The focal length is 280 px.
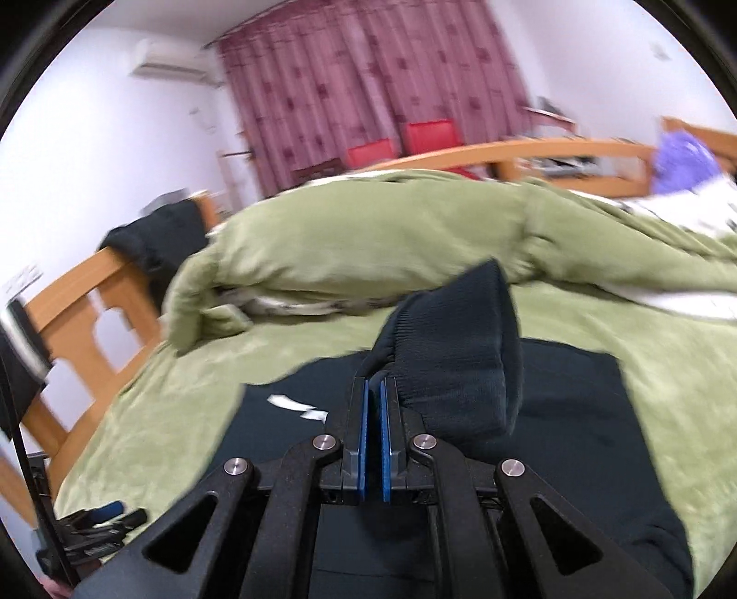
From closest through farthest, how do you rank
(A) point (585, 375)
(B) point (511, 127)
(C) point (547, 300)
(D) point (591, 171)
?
(A) point (585, 375) → (C) point (547, 300) → (D) point (591, 171) → (B) point (511, 127)

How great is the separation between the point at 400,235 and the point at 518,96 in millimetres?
2154

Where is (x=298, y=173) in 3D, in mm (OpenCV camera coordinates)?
(-610, -1132, 2024)

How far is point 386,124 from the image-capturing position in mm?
1747

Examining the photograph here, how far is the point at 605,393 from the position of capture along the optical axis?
0.23 meters

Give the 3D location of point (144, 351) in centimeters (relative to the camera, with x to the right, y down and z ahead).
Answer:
(-70.6, 11.3, 65.7)

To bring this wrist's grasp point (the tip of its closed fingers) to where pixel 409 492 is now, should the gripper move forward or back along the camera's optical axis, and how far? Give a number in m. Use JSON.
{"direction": "back", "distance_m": 0.064}

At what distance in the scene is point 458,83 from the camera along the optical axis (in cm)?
154.1

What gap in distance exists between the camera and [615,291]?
1.191 ft

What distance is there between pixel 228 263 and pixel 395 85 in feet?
6.40

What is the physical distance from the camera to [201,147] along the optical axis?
1.65m

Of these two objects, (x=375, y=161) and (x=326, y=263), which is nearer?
(x=326, y=263)

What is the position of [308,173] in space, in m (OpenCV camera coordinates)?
(-0.523, -1.121, 2.019)

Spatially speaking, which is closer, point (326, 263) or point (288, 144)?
point (326, 263)

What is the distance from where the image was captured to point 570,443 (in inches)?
8.29

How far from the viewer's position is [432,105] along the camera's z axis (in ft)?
5.45

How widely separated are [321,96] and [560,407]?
7.862ft

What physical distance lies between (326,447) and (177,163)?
2.20m

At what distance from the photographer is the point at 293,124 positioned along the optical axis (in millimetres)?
1852

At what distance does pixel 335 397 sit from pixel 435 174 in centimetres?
52.0

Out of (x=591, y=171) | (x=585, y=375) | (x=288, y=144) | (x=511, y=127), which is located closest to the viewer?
(x=585, y=375)

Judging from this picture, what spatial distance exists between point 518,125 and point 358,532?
2.48 metres

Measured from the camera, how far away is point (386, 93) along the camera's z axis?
1.64 metres

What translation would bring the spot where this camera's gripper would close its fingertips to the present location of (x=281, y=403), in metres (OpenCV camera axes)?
(-0.127, 0.085, 0.230)

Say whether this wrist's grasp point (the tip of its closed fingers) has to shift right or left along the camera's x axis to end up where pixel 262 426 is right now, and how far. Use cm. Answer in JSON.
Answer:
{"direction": "left", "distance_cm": 14.8}

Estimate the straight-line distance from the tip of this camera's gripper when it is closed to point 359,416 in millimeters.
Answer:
39

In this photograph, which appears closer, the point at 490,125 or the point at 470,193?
the point at 470,193
